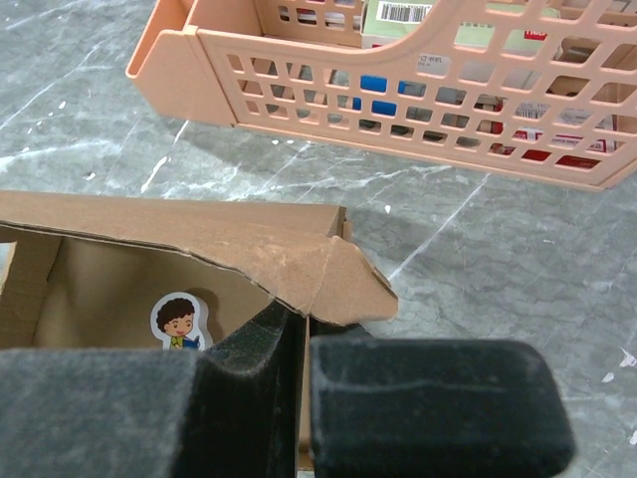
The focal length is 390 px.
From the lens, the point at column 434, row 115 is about 0.22 metres away.
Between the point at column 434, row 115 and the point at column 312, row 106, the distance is 0.07 metres.
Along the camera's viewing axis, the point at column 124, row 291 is 0.25 metres out.
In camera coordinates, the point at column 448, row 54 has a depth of 0.18 metres.
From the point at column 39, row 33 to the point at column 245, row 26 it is 0.19 metres.
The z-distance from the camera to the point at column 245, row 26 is 0.27 metres.
